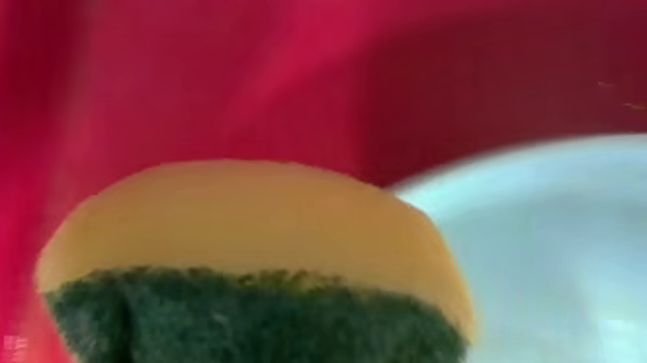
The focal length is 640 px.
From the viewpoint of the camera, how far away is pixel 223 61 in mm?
126

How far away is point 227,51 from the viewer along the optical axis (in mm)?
125

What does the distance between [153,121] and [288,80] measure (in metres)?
0.028

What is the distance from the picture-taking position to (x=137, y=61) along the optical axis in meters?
0.124

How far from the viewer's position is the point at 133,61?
124 mm

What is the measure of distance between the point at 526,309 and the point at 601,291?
16mm

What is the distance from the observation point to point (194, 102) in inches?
4.98

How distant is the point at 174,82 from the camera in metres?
0.126

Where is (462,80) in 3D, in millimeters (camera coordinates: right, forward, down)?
(26, 131, -19)

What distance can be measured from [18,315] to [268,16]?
0.084 meters

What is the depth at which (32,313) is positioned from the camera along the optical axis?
0.132m

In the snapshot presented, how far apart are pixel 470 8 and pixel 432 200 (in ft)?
0.122

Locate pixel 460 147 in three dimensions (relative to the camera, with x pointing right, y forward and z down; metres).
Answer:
(0.027, 0.134, -0.007)

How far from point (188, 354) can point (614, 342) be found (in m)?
0.110

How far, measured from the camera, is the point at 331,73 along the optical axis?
0.421 ft

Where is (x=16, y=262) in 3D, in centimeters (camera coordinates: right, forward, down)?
(-6.7, 12.9, 1.7)

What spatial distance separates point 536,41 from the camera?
0.430 ft
